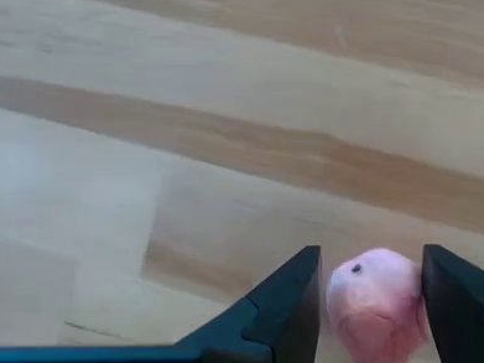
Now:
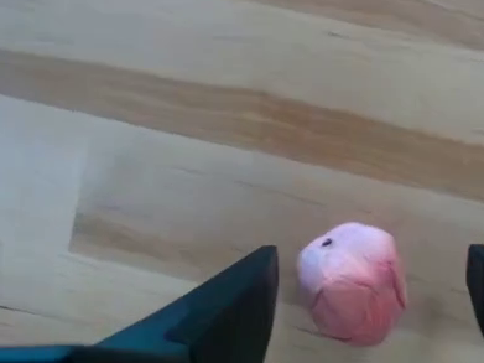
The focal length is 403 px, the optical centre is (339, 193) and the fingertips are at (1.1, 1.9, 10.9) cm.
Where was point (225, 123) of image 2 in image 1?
[288, 163]
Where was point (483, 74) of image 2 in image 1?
out of view
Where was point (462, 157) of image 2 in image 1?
out of view
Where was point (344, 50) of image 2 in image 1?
[406, 98]
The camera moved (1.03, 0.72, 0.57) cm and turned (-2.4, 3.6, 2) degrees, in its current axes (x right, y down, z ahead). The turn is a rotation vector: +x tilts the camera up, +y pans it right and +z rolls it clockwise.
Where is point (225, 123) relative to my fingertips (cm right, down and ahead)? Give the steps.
In image 1: (288, 163)
Lens distortion: small
Without the rotation = (288, 163) rotated by (2.4, -3.6, -2) degrees = (260, 148)
Disparity in x = 260 − 225 = 35 px
Pixels from centre = 260 − 339 = -79 px
Depth = (focal length × move right − pixels from centre × move ahead) / disparity = (403 × 1.03 − (-79) × 0.57) / 35 = (415.09 − (-45.03)) / 35 = 460.12 / 35 = 13.1 cm
Right of the camera = (x − centre x) × depth / focal length = (225 − 339) × 13.1 / 403 = -3.7 cm
Down from the camera = (y − centre y) × depth / focal length = (123 − 193) × 13.1 / 403 = -2.3 cm
From the fingertips = (right, down, depth) − fingertips = (-3.7, -2.3, 13.1) − (1.1, 1.9, 10.9) = (-4.8, -4.2, 2.2) cm
Would the fingertips close on that exact spot? no
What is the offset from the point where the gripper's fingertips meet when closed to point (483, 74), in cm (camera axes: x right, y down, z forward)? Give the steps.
In image 1: out of view, so can't triangulate
Depth by eye ≈ 12.1 cm
Right of the camera = (x − centre x) × depth / focal length = (483 − 339) × 12.1 / 403 = 4.3 cm
Down from the camera = (y − centre y) × depth / focal length = (74 − 193) × 12.1 / 403 = -3.6 cm
From the fingertips = (right, down, depth) − fingertips = (4.3, -3.6, 12.1) − (1.1, 1.9, 10.9) = (3.2, -5.5, 1.2) cm
Would the fingertips close on that exact spot? no
